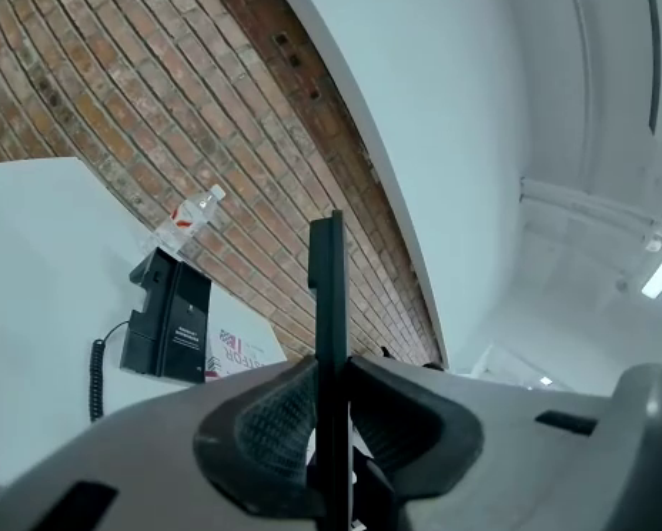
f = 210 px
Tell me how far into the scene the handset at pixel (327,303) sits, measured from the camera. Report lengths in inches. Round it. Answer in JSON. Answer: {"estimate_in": 5}
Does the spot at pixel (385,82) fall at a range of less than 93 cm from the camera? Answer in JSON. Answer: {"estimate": true}
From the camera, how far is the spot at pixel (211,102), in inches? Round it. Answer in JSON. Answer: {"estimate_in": 17}
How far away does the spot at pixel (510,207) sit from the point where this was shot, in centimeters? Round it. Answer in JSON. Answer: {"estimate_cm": 140}
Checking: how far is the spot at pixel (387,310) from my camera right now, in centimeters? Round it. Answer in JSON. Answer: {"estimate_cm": 124}
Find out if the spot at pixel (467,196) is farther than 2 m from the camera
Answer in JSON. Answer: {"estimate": false}
